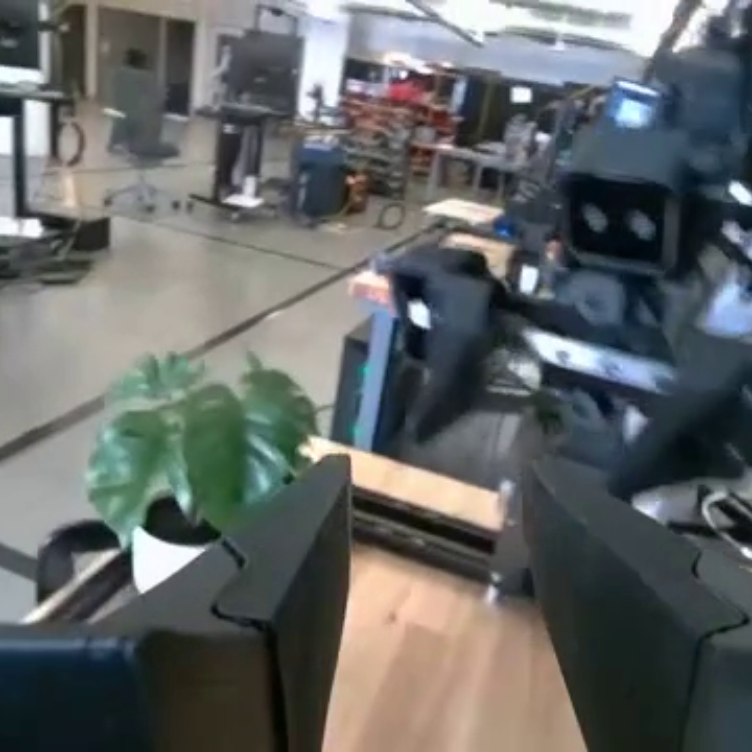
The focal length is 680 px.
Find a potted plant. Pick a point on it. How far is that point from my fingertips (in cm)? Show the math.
Where the fingertips would meet: pixel (438, 499), depth ≈ 11.0 cm
Potted plant: pixel (197, 450), depth ≈ 46.6 cm
Ahead = object depth - fingertip depth = 46.6 - 11.0 = 35.6 cm
Right of the fingertips ≈ -13.3 cm
Down from the fingertips ≈ 2.8 cm
Total distance = √(ahead² + right² + down²) = √(35.6² + (-13.3)² + 2.8²) = 38.1 cm
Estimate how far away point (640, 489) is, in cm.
22.4
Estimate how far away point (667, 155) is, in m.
0.250
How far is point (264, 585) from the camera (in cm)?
6.5
